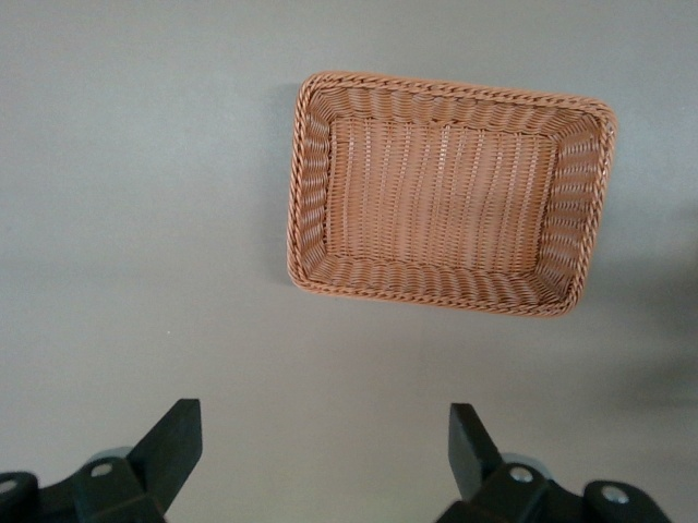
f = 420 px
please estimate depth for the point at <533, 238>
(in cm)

53.5

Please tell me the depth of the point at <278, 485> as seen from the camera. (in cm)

62.7

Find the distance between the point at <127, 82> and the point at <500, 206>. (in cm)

48.1

